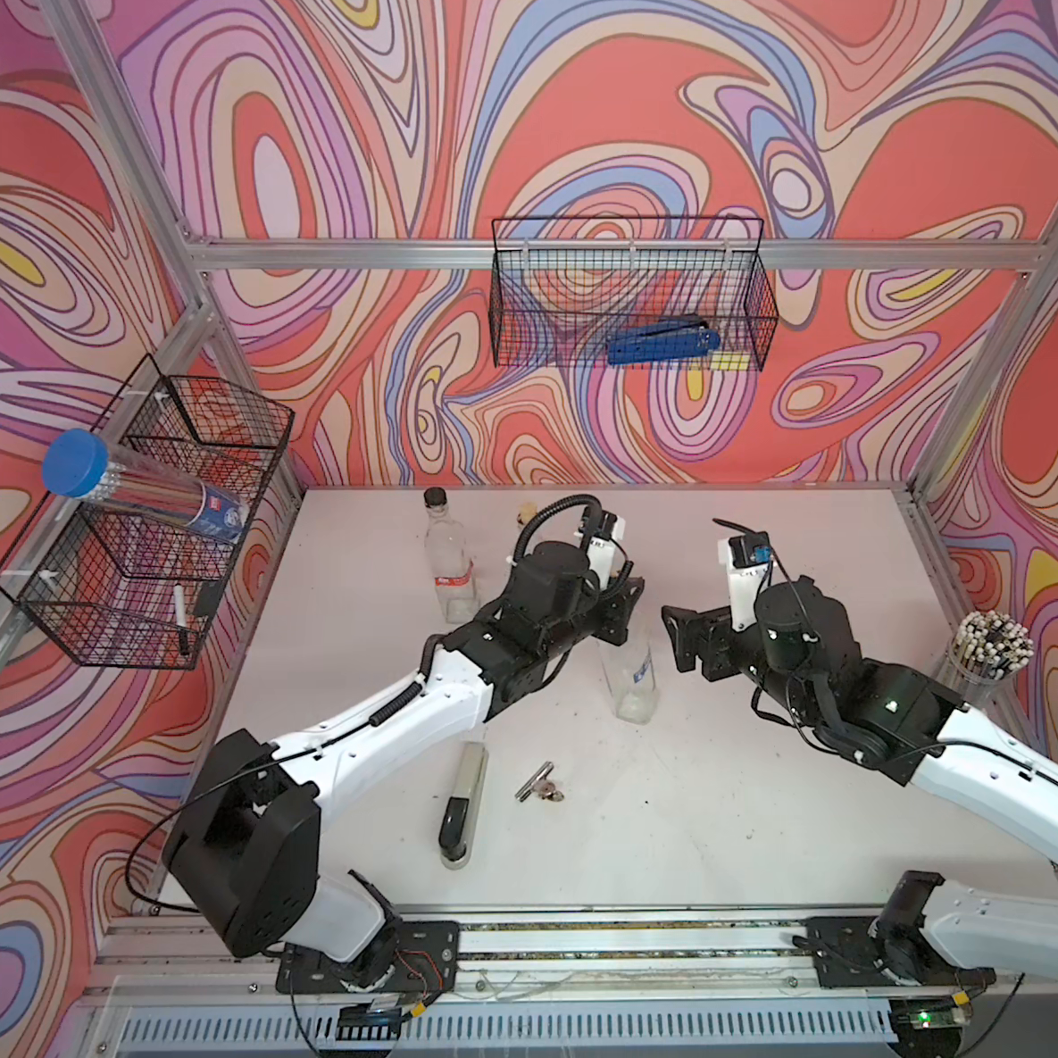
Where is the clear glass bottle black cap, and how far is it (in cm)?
(444, 536), 89.0 cm
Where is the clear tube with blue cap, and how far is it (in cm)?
(79, 462), 63.3 cm
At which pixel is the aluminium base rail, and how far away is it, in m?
(462, 980), 0.745 m
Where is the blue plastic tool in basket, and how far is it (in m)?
(694, 336), 0.879 m
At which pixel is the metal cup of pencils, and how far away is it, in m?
(991, 644), 0.801 m
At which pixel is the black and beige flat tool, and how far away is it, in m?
(457, 828), 0.796 m
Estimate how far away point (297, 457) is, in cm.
121.1
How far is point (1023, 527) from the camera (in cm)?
98.6
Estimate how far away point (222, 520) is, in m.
0.774
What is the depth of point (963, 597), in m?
1.134
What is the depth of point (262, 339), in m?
1.018
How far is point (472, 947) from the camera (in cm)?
76.4
